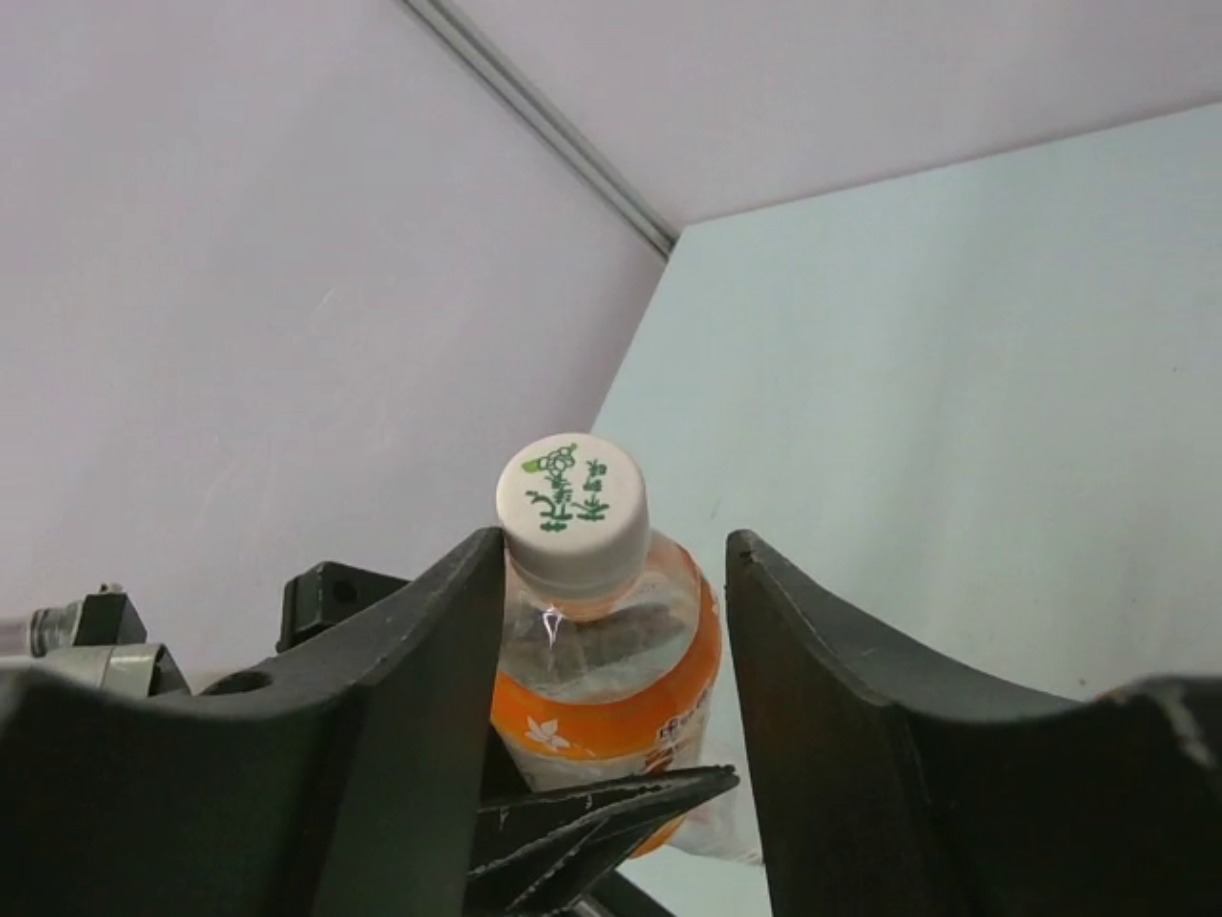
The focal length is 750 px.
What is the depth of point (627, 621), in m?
0.18
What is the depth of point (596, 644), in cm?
17.7
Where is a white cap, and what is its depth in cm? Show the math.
Pixel: (569, 491)
Endpoints: (563, 434), (583, 599)
Size in pixels = sqrt((583 - 563)^2 + (599 - 434)^2) = 166 px
Actual size: about 3.5 cm
Distance from the camera = focal length * actual size / size in pixels = 750 * 3.5 / 166 = 15.8 cm
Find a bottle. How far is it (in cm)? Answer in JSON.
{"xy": [613, 625], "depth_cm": 17.7}
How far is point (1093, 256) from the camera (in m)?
0.56
